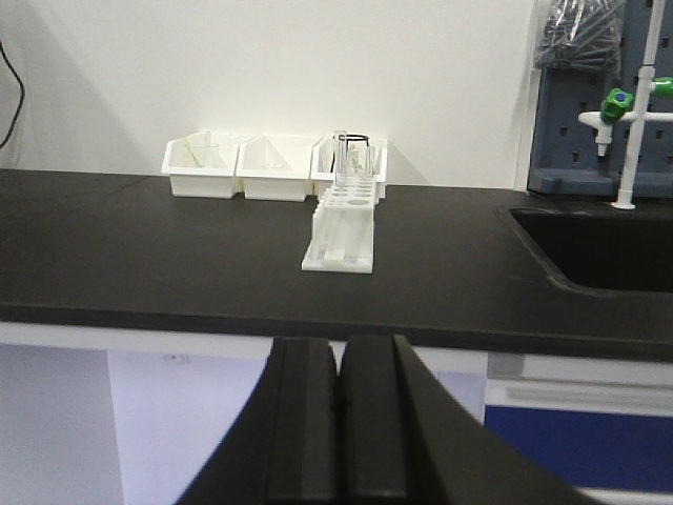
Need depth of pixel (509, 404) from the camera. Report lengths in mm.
Close to 604 mm.
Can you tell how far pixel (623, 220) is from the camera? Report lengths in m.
Pixel (623, 220) sits about 1.029 m away.
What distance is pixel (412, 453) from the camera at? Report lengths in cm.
Its depth is about 8.2 cm.
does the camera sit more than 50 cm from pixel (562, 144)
Yes.
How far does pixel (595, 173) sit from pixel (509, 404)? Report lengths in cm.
It comes to 76.5 cm.
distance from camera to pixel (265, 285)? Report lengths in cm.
Close to 66.7 cm.
